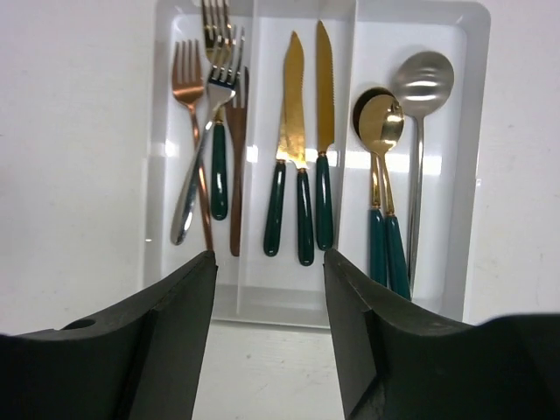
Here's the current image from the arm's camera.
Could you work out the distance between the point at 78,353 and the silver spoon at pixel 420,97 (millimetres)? ~299 millimetres
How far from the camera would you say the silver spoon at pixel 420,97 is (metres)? ~0.285 metres
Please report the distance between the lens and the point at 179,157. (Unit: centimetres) ~31.0 centimetres
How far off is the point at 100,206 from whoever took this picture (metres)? ~0.322 metres
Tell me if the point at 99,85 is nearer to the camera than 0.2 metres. no
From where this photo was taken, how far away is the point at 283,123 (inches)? ~11.9 inches
